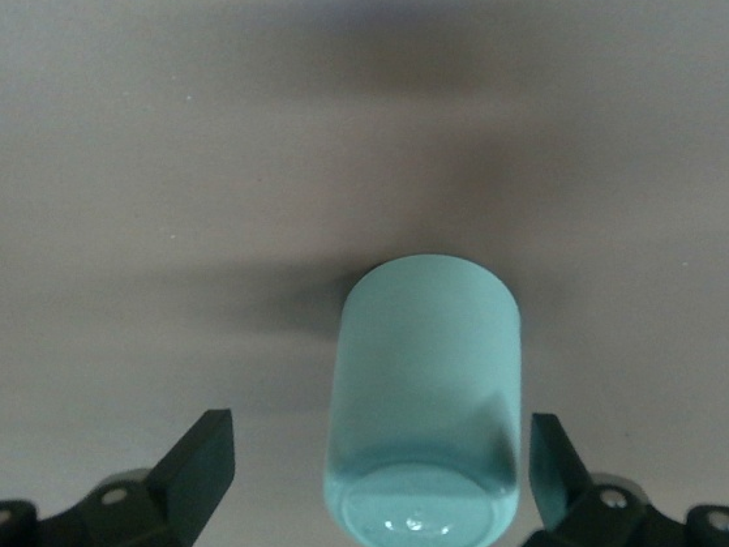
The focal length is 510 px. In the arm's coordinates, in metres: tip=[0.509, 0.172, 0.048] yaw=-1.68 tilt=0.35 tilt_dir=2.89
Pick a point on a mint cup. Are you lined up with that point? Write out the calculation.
Mint cup: pixel (423, 402)
Where the gripper would land: (387, 424)
Error right in the picture ~ 0.013 m
Error up in the picture ~ 0.023 m
Picture right, in the arm's axes = (cos(yaw), sin(yaw)) = (cos(-1.68), sin(-1.68)) = (-0.109, -0.994)
Picture up, in the arm's axes = (-sin(yaw), cos(yaw)) = (0.994, -0.109)
Move = error right * picture right + error up * picture up = 0.013 * (-0.109, -0.994) + 0.023 * (0.994, -0.109) = (0.021, -0.015) m
New position = tip + move = (0.509, 0.172) + (0.021, -0.015) = (0.530, 0.157) m
Length of the move = sqrt(0.021**2 + (-0.015)**2) = 0.026 m
Lined up (within 0.02 m)? 0.026 >= 0.02, so no
